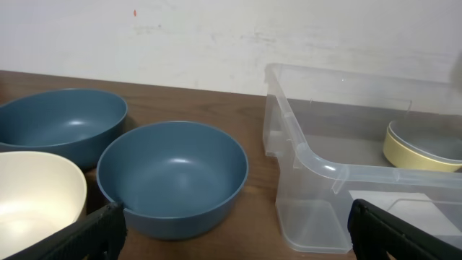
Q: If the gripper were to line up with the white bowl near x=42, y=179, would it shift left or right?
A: left
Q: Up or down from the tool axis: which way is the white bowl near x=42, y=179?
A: down
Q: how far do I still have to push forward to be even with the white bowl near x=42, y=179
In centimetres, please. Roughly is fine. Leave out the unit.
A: 14
